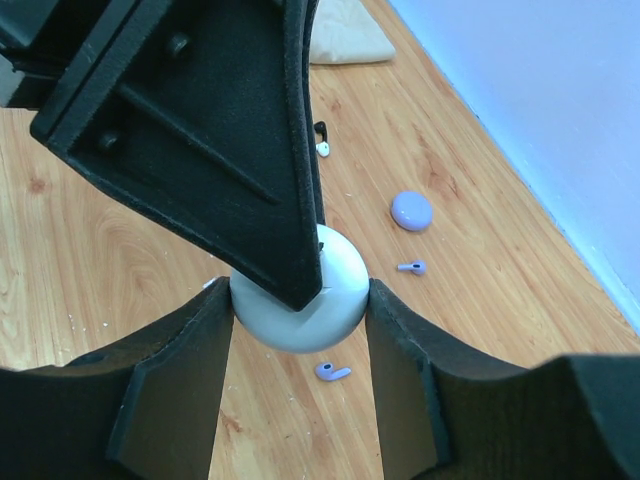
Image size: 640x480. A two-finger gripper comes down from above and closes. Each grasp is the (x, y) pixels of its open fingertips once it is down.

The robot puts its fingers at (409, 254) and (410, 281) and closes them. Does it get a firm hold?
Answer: Yes

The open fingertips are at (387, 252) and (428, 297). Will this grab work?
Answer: No

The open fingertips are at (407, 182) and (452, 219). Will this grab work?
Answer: No

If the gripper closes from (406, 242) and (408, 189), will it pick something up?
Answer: Yes

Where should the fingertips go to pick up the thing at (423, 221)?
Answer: [[385, 194], [431, 235]]

